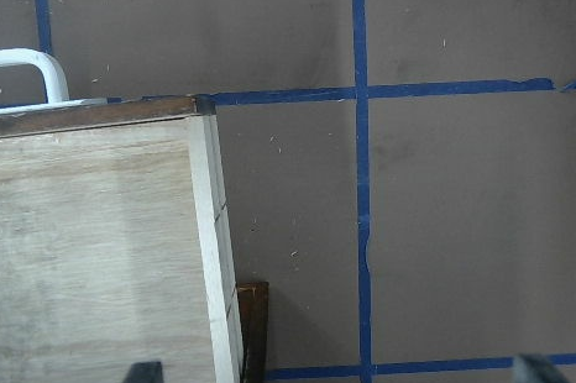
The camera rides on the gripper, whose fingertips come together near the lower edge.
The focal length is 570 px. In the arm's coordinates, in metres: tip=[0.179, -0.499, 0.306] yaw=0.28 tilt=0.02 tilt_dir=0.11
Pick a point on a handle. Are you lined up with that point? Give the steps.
Handle: pixel (15, 57)
Spot straight below the gripper: (302, 195)
Offset right in the picture ~ -0.153 m
Offset up in the picture ~ 0.102 m
Picture right, in the arm's axes = (cos(yaw), sin(yaw)) = (cos(0.28), sin(0.28)) = (0.961, 0.276)
Picture up, in the arm's axes = (-sin(yaw), cos(yaw)) = (-0.276, 0.961)
Move = offset right * picture right + offset up * picture up = -0.153 * (0.961, 0.276) + 0.102 * (-0.276, 0.961) = (-0.175, 0.056) m
Goal = tip + move = (0.179, -0.499) + (-0.175, 0.056) = (0.004, -0.443) m
Distance to move = sqrt((-0.175)**2 + 0.056**2) = 0.184 m
Lined up (within 0.02 m)? 0.184 >= 0.02, so no
